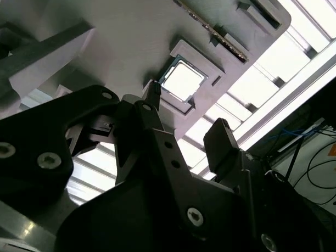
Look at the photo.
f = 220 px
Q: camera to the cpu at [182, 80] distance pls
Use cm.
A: 21.3 centimetres.
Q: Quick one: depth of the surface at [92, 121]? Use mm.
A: 102 millimetres.
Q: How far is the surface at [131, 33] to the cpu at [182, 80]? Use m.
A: 0.065 metres.
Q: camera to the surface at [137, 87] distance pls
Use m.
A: 0.232 metres.
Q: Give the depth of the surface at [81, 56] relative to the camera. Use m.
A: 0.215 metres.
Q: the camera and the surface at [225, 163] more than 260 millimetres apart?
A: No.
